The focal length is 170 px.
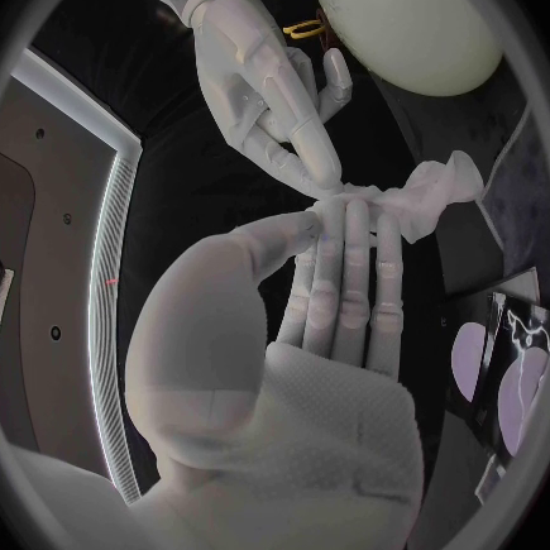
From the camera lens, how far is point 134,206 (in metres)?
0.990

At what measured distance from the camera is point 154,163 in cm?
95.3

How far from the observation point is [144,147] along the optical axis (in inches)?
41.23

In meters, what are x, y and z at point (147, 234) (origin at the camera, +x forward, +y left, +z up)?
(0.898, 0.818, 0.202)

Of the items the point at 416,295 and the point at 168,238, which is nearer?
the point at 416,295

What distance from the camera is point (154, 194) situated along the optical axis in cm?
91.2

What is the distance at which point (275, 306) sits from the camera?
58.7cm

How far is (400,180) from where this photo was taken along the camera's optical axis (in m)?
0.506

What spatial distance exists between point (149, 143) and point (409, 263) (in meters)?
1.802

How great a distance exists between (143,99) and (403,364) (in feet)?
6.285

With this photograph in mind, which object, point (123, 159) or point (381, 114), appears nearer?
point (381, 114)

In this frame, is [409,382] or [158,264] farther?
[158,264]

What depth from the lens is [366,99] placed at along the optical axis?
55.1cm

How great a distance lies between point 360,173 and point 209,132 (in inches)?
32.42

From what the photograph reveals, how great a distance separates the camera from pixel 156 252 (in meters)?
0.854

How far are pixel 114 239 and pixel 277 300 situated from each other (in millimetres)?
1266

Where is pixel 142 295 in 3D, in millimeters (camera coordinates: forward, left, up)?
(872, 826, -110)

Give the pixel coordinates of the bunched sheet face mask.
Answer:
(431,191)
